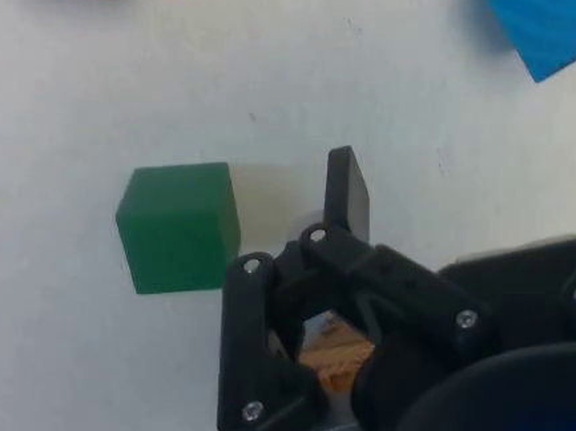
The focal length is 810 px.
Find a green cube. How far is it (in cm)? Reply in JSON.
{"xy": [176, 216], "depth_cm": 39.8}
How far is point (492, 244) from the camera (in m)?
0.476
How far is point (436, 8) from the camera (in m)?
0.399
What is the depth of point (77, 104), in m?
0.418
